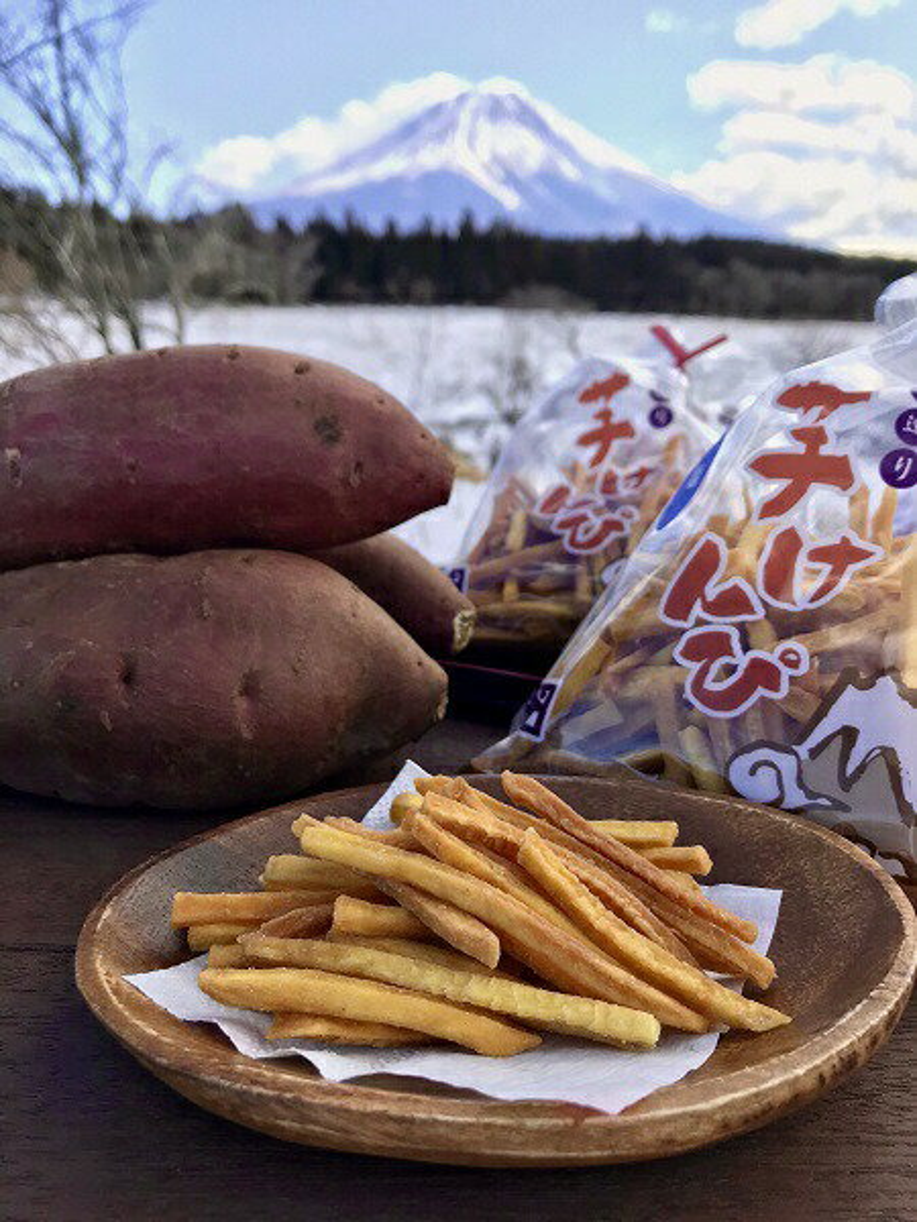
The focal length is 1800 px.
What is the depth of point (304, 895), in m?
0.40
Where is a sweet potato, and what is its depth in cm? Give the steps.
Position in the image: (406, 591)
Edges: (345, 544), (469, 638)
Size in pixels = √((469 − 345)² + (638 − 544)²) = 156 px
Real size ≈ 5.2 cm
Distance = focal length × real size / size in pixels = 1800 × 5.2 / 156 = 60.0 cm
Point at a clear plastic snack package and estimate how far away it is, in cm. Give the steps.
Position in the image: (577, 491)
Edges: (475, 642), (720, 337)
Size in pixels = √((720 − 475)² + (642 − 337)²) = 391 px
Real size ≈ 14.9 cm
Distance = focal length × real size / size in pixels = 1800 × 14.9 / 391 = 68.6 cm
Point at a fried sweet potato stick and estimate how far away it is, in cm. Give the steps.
Position in the image: (477, 990)
Edges: (253, 937), (657, 1035)
Size in pixels = √((657 − 253)² + (1035 − 937)²) = 416 px
Real size ≈ 8.2 cm
Distance = focal length × real size / size in pixels = 1800 × 8.2 / 416 = 35.5 cm
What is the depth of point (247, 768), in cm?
51.2
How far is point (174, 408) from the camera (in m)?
0.53
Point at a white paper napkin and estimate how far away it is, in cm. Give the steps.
Position in the image: (469, 1068)
Edges: (127, 976), (714, 1037)
Size in pixels = √((714 − 127)² + (1037 − 976)²) = 590 px
Real size ≈ 11.6 cm
Distance = focal length × real size / size in pixels = 1800 × 11.6 / 590 = 35.4 cm
